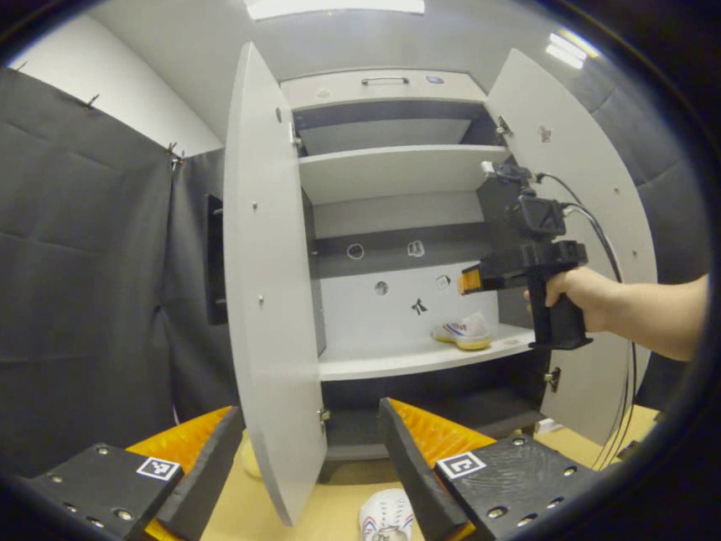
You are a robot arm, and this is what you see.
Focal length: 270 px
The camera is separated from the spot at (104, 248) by 57.5 centimetres.
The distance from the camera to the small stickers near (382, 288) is 64.8 centimetres.
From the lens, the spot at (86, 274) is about 49.6 centimetres away.
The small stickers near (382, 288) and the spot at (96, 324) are 87.8 centimetres apart.
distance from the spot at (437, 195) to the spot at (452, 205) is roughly 4.9 centimetres
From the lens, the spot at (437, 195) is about 67.2 centimetres away.
